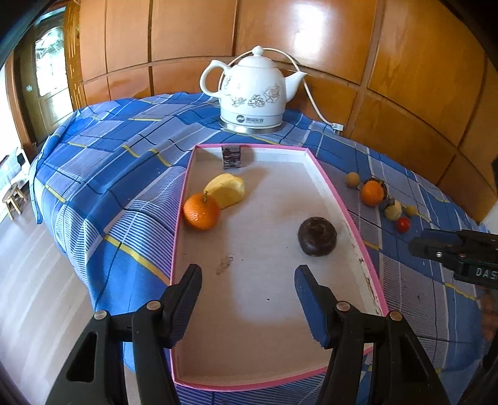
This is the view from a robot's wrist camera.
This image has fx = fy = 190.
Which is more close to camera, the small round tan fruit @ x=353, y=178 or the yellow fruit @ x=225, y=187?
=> the yellow fruit
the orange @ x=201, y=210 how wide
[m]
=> 0.038 metres
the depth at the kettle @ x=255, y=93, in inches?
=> 12.6 inches
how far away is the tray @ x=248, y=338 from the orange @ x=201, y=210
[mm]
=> 126 millimetres
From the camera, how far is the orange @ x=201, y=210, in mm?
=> 183 millimetres
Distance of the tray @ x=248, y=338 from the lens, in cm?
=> 13.8 centimetres
